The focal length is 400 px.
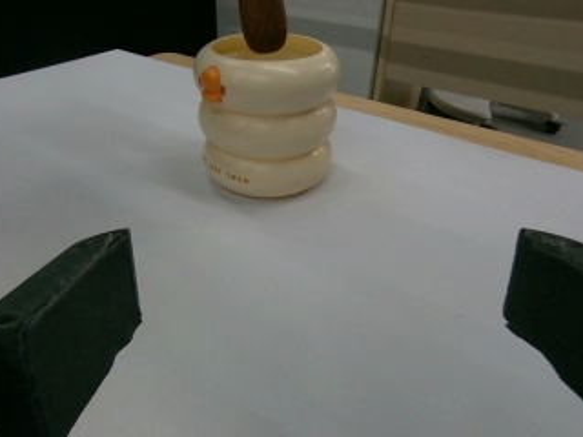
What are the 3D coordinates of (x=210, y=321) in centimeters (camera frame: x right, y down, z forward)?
(-4.3, 5.4, 20.7)

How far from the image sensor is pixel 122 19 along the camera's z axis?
1240mm

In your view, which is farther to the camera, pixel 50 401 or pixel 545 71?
pixel 545 71

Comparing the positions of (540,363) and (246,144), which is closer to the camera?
(540,363)

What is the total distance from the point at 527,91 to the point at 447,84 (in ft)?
0.802

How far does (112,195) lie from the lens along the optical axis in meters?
0.297

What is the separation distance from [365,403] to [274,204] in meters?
0.157

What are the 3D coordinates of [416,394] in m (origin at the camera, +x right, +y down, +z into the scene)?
(0.057, 0.080, 0.179)

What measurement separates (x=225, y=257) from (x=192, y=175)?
0.105 metres

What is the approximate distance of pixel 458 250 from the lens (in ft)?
0.852

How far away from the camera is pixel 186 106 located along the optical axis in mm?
440

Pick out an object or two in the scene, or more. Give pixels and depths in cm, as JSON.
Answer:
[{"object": "cup", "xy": [270, 119], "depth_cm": 25.9}]

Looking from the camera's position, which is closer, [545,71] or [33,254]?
[33,254]

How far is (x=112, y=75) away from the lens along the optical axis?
51.7cm

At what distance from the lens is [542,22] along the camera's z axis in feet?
3.677

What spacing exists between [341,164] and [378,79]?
1.229m

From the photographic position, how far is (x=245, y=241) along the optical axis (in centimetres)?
26.0

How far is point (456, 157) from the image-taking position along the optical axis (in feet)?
1.192
